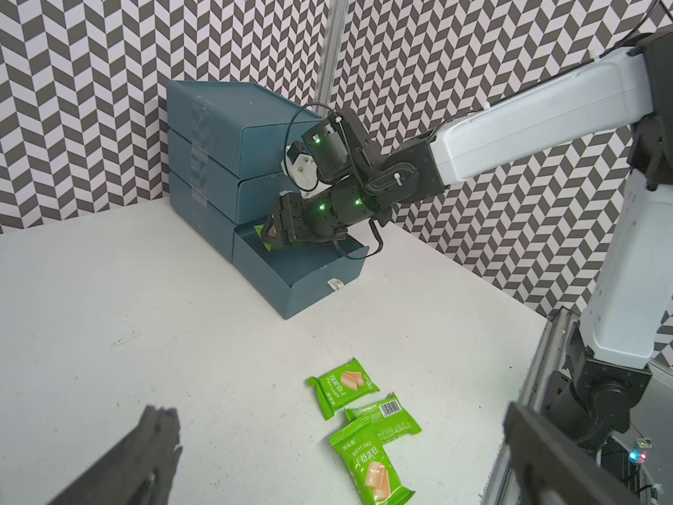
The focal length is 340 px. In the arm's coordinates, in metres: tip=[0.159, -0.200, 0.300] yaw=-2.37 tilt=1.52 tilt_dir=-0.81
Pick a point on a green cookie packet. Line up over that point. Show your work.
Green cookie packet: pixel (392, 419)
Where the gripper would land: below the image
Offset right in the image ≈ 0.148 m
Offset up in the image ≈ 0.188 m
Image right, in the arm's axes = (cos(yaw), sin(yaw)) = (cos(-2.37), sin(-2.37)) = (-0.717, -0.697)
Image up, in the arm's axes = (-sin(yaw), cos(yaw)) = (0.697, -0.717)
Move = offset right × image right + offset up × image up = 0.148 × (-0.717, -0.697) + 0.188 × (0.697, -0.717) = (0.025, -0.238) m
Goal = tip + move = (0.159, -0.200) + (0.025, -0.238) = (0.184, -0.438) m
Distance to move = √(0.025² + (-0.238)²) = 0.239 m
Lined up already (within 0.02 m)? 0.239 ≥ 0.02, so no
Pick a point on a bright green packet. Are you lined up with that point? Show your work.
Bright green packet: pixel (337, 389)
Where the gripper would land: below the image
Offset right in the image ≈ 0.082 m
Offset up in the image ≈ 0.213 m
Image right, in the arm's axes = (cos(yaw), sin(yaw)) = (cos(-2.37), sin(-2.37)) = (-0.717, -0.697)
Image up, in the arm's axes = (-sin(yaw), cos(yaw)) = (0.697, -0.717)
Move = offset right × image right + offset up × image up = 0.082 × (-0.717, -0.697) + 0.213 × (0.697, -0.717) = (0.090, -0.210) m
Goal = tip + move = (0.159, -0.200) + (0.090, -0.210) = (0.249, -0.410) m
Distance to move = √(0.090² + (-0.210)²) = 0.228 m
Lined up (within 0.02 m)? 0.228 ≥ 0.02, so no
